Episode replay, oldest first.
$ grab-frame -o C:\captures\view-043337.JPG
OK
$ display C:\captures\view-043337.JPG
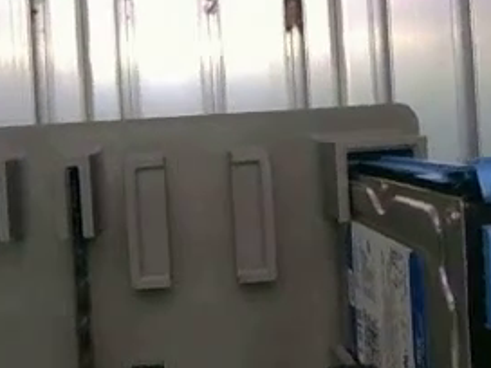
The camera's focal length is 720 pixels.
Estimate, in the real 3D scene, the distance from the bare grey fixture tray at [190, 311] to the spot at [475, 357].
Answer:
0.165 m
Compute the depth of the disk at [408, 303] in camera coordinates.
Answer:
0.233 m
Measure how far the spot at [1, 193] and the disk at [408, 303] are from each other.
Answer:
0.172 m
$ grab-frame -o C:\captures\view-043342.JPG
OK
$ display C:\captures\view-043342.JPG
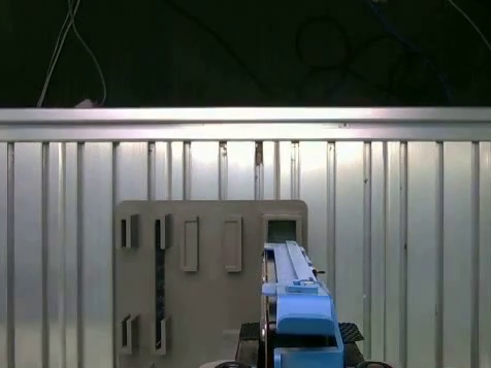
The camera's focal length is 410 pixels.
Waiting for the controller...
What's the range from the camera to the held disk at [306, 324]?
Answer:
0.121 m
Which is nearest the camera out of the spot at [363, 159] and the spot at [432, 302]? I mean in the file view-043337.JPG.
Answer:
the spot at [432, 302]
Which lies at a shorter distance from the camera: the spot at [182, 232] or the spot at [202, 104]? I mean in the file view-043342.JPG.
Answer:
the spot at [182, 232]
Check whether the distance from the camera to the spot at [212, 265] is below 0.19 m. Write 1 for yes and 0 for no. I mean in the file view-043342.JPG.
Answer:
0
